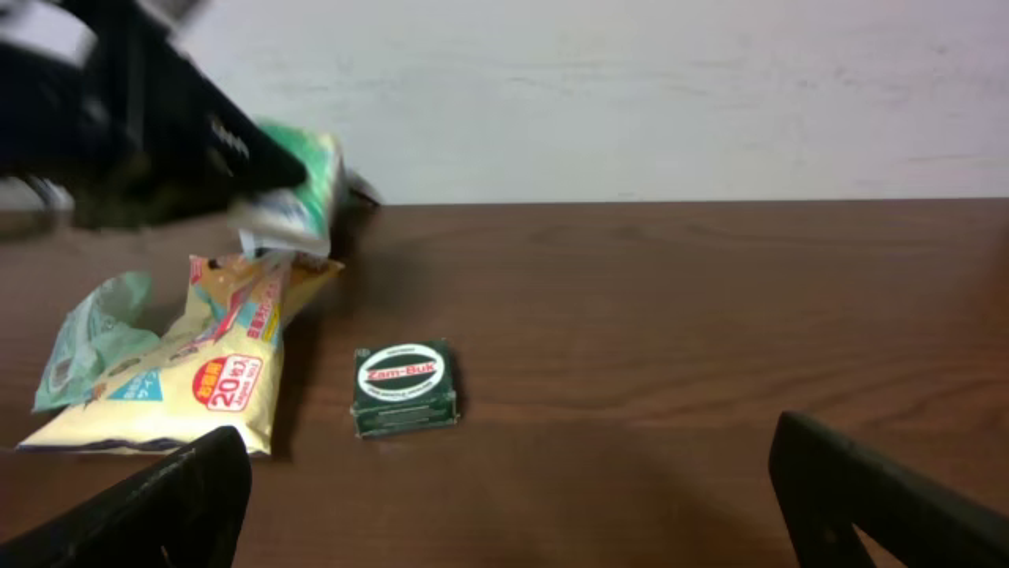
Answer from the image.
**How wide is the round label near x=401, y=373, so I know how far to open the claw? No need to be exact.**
2 in.

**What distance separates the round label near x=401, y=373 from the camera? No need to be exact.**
13 in.

